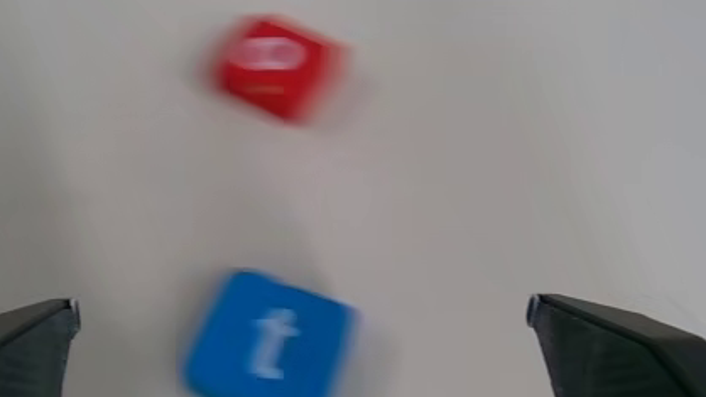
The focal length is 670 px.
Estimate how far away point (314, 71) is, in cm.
19.4
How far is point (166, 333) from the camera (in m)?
0.15
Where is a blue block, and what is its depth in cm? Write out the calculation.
Location: (267, 357)
Endpoints: (204, 322), (335, 377)
Size in pixels = √((335 - 204)² + (377 - 322)²) = 142 px
Actual size ≈ 3.1 cm
Depth = focal length × actual size / size in pixels = 670 × 3.1 / 142 = 14.6 cm
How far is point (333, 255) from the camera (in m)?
0.17
